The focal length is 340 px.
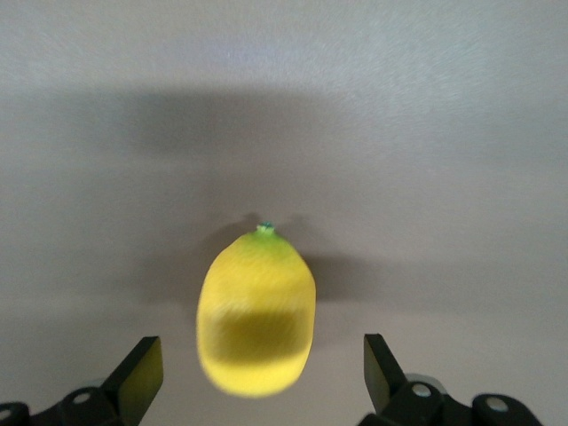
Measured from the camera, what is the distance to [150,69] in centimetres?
17.1

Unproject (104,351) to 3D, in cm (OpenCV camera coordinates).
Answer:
(-12.3, 9.3, 23.1)

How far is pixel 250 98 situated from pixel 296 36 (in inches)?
1.44

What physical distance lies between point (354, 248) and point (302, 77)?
9.8 centimetres

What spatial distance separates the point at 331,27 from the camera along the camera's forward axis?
0.531 feet

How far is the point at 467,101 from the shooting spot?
0.559 ft

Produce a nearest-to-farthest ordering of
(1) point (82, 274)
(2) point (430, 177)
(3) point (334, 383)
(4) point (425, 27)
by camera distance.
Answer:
(4) point (425, 27), (2) point (430, 177), (1) point (82, 274), (3) point (334, 383)

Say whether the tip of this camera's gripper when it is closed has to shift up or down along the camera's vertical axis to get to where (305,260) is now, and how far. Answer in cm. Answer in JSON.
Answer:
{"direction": "up", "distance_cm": 3.3}

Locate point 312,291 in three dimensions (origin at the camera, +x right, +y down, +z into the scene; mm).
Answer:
(13, 39, 173)

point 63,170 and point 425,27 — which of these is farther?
point 63,170

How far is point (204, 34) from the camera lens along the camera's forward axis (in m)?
0.165

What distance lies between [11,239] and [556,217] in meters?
0.316

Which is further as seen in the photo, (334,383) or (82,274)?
(334,383)

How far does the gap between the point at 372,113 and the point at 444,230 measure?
0.078 m

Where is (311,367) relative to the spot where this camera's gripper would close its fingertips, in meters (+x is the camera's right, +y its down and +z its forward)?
(0.027, 0.043, 0.065)

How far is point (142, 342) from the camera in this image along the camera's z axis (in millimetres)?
140

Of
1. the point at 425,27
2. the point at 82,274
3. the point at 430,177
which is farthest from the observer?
the point at 82,274

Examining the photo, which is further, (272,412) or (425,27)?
(272,412)

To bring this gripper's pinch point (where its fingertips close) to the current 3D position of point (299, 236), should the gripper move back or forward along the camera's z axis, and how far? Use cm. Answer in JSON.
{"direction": "forward", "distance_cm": 3.4}

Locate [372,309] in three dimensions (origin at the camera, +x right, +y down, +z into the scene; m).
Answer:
(0.053, 0.059, 0.212)

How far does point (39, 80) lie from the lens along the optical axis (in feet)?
0.573

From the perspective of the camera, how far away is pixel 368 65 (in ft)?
0.547

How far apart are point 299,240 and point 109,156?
115mm

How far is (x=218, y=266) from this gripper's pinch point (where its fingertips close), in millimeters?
41

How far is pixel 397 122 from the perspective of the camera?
175 mm

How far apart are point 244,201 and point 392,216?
83mm

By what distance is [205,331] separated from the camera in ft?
0.530
